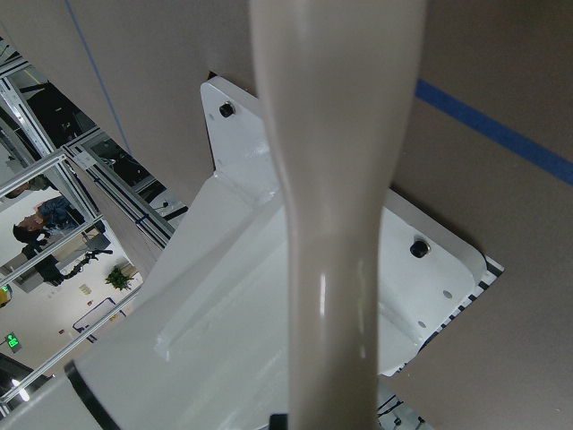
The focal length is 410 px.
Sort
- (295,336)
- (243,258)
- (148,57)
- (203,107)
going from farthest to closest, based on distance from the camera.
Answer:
(148,57) > (203,107) > (243,258) > (295,336)

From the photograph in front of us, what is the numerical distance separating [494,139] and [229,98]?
0.648 feet

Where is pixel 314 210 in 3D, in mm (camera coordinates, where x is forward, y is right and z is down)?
(197, 13, -2)

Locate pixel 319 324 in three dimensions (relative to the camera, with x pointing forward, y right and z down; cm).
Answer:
(15.3, 1.2, 4.1)

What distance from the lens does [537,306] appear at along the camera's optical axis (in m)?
0.244

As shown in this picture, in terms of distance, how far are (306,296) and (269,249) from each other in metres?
0.140

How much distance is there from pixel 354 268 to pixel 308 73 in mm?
88

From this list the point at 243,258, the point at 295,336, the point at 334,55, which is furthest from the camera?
the point at 243,258

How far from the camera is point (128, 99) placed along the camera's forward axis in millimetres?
536

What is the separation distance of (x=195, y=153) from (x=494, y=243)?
34.7 cm

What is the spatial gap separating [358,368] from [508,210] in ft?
0.435

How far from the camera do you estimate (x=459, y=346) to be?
1.095 ft

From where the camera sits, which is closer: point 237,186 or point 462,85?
point 462,85

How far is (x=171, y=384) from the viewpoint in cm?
27.4

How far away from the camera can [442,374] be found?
1.263 ft

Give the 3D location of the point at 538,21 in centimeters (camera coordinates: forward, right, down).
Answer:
(15.2, 9.3, -7.1)

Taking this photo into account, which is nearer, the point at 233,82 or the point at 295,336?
the point at 295,336

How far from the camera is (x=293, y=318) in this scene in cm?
16.3

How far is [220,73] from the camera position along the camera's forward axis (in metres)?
0.333

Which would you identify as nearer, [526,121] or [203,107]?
[526,121]

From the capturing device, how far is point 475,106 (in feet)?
0.631

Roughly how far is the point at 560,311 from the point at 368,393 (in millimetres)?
167

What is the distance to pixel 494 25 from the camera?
0.164m
